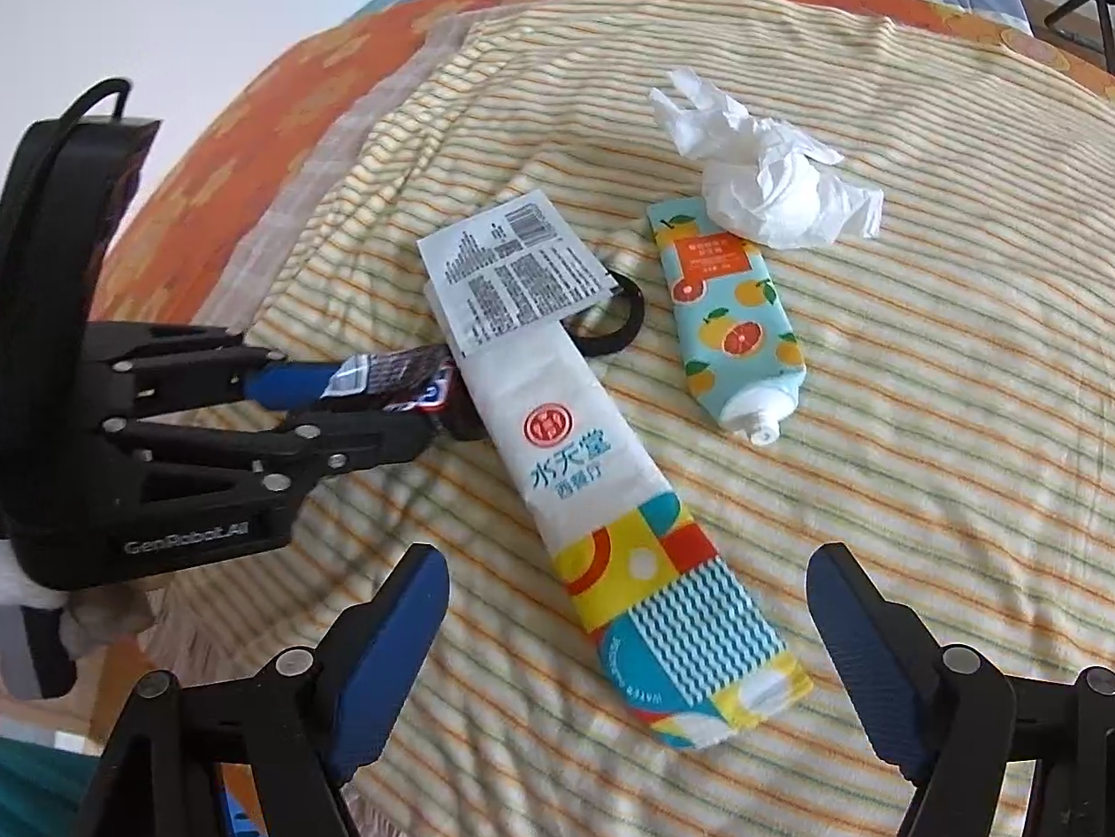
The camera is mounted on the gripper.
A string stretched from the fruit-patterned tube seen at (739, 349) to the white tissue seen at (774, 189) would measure 5.4 centimetres.
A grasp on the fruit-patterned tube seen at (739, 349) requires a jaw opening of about 3.5 centimetres.
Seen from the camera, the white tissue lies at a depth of 16.3 centimetres.
